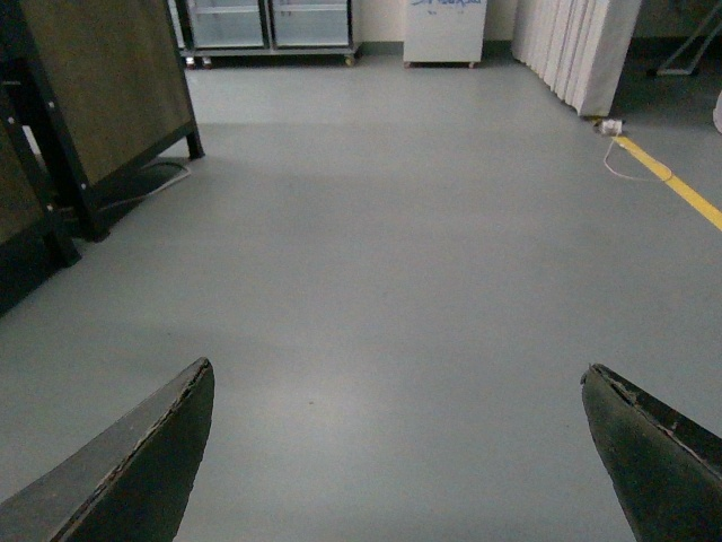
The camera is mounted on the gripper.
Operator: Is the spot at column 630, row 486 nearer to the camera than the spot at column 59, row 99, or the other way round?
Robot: Comparing how far the spot at column 59, row 99 and the spot at column 630, row 486 are from the camera, the nearer is the spot at column 630, row 486.
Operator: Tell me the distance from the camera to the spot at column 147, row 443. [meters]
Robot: The spot at column 147, row 443 lies at roughly 0.073 m from the camera.
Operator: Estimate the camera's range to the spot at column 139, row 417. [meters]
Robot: The z-distance from the camera to the spot at column 139, row 417 is 0.077 m.
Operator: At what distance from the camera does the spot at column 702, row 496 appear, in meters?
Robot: The range from the camera to the spot at column 702, row 496 is 0.069 m.
